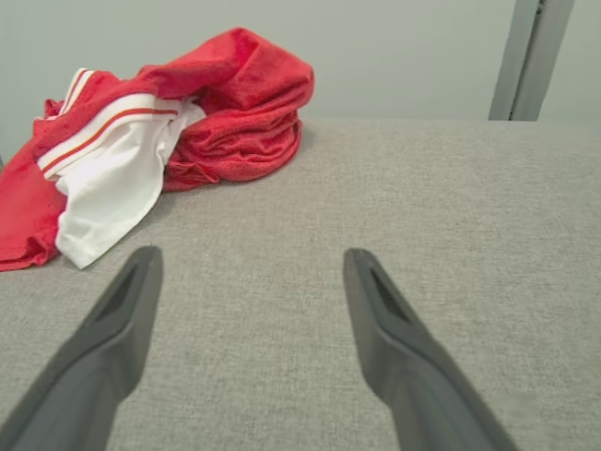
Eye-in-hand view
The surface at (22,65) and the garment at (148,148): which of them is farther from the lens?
The surface at (22,65).
